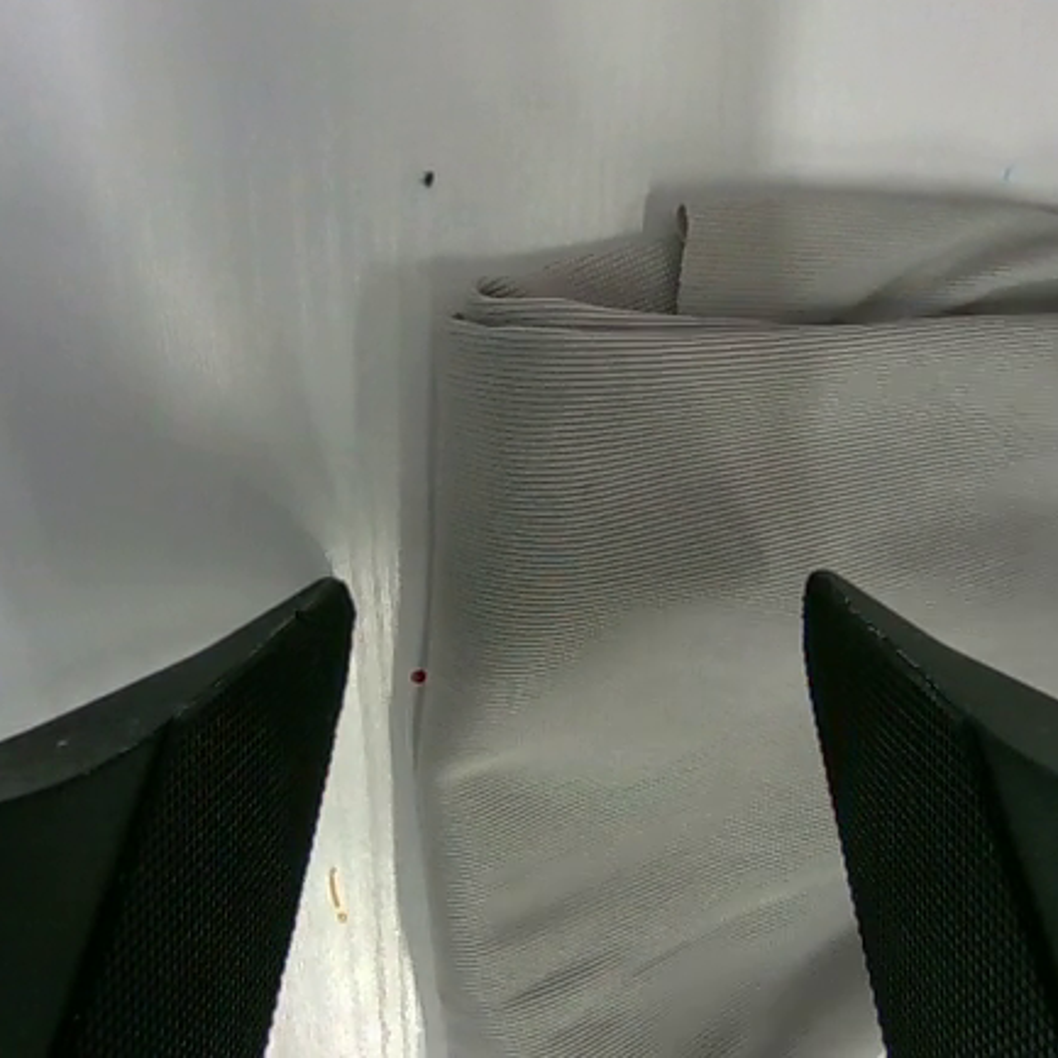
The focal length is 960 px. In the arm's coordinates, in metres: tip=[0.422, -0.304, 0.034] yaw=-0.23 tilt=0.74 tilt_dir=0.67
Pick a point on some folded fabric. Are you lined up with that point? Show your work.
Folded fabric: at (809, 546)
Where the gripper would land, going straight down: (554, 585)
Offset right in the image ≈ 0.052 m
Offset up in the image ≈ -0.003 m
Image right, in the arm's axes = (cos(yaw), sin(yaw)) = (cos(-0.23), sin(-0.23)) = (0.974, -0.228)
Image up, in the arm's axes = (-sin(yaw), cos(yaw)) = (0.228, 0.974)
Move = offset right × image right + offset up × image up = 0.052 × (0.974, -0.228) + (-0.003) × (0.228, 0.974) = (0.050, -0.015) m
Target = tip + move = (0.422, -0.304) + (0.050, -0.015) = (0.472, -0.319) m
Distance to move = √(0.050² + (-0.015)²) = 0.052 m
Lined up (within 0.02 m)? 0.052 ≥ 0.02, so no
